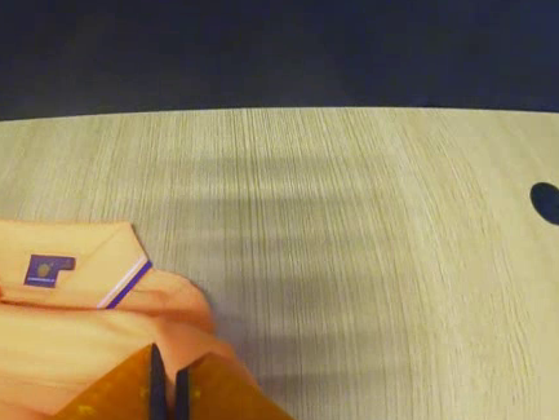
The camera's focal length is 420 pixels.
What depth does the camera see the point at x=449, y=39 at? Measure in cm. 33.3
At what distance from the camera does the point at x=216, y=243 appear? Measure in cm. 31.5
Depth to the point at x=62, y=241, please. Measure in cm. 29.1
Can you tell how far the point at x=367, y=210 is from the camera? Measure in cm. 34.8
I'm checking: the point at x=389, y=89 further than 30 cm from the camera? Yes
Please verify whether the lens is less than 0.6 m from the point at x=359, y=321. Yes
